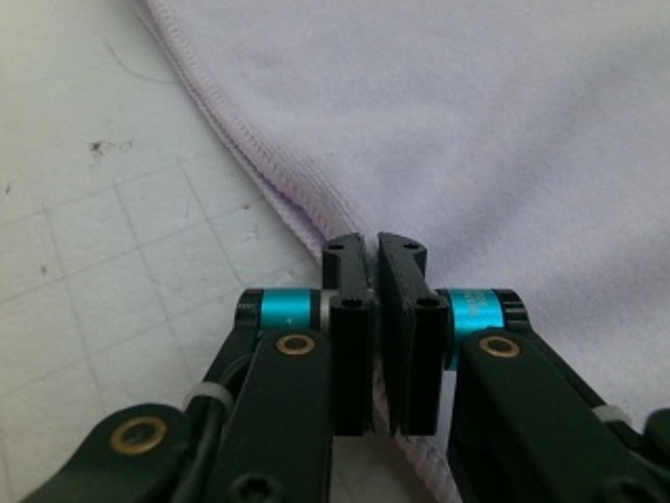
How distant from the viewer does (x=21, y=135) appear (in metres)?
0.140

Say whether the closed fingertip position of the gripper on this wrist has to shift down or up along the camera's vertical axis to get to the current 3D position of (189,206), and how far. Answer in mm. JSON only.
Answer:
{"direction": "up", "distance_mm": 20}

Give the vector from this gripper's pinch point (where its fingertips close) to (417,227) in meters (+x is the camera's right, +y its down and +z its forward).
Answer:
(0.015, -0.014, 0.006)

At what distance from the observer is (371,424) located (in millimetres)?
84

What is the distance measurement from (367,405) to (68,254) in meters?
0.089

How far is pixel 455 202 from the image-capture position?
129 mm

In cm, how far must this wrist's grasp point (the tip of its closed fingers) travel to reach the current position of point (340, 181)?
2.8

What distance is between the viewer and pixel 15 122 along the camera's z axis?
0.142 meters

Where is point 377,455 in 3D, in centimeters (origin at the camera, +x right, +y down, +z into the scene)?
(0.8, 3.8, 8.4)

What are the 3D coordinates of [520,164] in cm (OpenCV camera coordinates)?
(6.0, -2.8, 14.9)

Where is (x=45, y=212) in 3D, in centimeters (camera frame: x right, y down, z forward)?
(-8.1, -1.1, 12.5)

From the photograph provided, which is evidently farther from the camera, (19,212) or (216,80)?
(216,80)

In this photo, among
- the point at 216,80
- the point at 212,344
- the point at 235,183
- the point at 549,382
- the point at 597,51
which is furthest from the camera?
the point at 597,51

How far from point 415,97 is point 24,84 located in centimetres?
13.6

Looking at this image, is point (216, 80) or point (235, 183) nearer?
point (235, 183)

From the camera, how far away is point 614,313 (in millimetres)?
125

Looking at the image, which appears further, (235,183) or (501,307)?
(235,183)

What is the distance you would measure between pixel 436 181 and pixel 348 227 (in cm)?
3.9

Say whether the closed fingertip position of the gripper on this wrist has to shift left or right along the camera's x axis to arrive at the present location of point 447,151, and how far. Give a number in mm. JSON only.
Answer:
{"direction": "right", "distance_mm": 29}

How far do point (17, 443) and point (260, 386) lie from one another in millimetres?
69

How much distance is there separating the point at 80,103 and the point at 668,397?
0.183 m

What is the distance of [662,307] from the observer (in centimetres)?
12.7

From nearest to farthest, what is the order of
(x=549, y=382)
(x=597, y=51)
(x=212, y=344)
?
(x=549, y=382) < (x=212, y=344) < (x=597, y=51)

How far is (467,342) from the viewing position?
0.238 ft

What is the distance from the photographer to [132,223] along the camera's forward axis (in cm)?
12.6

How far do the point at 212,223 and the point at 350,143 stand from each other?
4.8 cm

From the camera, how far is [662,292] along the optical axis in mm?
130
